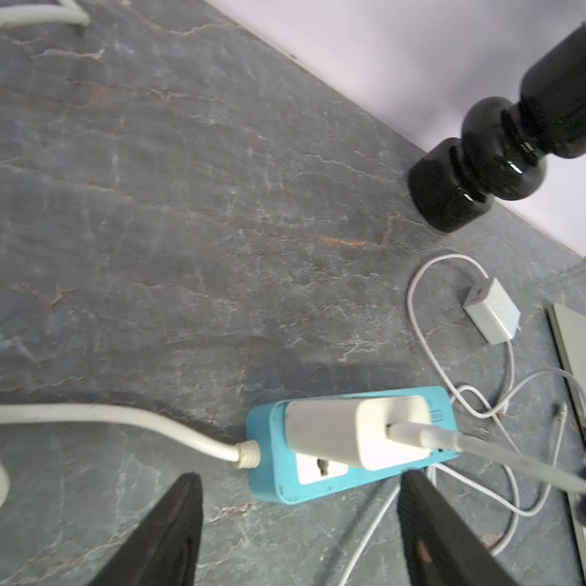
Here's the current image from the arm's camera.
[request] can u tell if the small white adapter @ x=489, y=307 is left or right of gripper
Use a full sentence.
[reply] With the gripper as reference, the small white adapter @ x=489, y=307 sits to the right.
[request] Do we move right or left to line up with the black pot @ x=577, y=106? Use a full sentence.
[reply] In the photo, the black pot is found to the right of the gripper.
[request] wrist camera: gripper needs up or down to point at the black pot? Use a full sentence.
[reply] To face the black pot head-on, the arm should shift in its camera frame up.
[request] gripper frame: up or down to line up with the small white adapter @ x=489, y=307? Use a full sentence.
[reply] In the gripper's frame, the vertical direction toward the small white adapter @ x=489, y=307 is down.
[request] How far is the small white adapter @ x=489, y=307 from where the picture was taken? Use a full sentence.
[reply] The depth of the small white adapter @ x=489, y=307 is 14.0 inches.
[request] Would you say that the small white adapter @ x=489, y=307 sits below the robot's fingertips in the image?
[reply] No.
